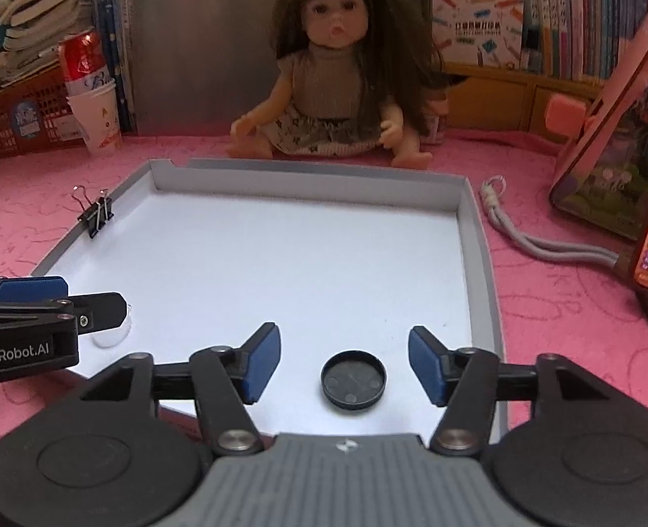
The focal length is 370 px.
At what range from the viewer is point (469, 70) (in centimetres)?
39.3

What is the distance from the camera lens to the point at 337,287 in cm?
24.9

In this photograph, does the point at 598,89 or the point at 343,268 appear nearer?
the point at 343,268

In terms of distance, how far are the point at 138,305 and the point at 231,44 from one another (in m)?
0.370

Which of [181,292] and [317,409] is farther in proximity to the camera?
[181,292]

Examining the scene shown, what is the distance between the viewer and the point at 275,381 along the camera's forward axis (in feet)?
0.649

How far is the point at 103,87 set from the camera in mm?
412

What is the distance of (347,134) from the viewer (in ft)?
1.291

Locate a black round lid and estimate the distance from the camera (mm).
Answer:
(353, 379), 192 mm

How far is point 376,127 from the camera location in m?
0.376

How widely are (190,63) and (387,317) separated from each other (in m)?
0.442

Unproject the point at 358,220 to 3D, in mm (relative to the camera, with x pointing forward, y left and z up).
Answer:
(304, -28, 35)

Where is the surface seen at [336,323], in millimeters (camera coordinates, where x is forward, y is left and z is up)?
(227, -7, -36)

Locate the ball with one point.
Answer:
[113, 330]

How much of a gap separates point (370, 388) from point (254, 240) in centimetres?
15.4

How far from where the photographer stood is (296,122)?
414mm

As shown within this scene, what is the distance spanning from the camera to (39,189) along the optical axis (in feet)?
1.322

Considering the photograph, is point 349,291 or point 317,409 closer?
point 317,409

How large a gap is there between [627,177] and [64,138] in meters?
0.775

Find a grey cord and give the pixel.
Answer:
(545, 243)
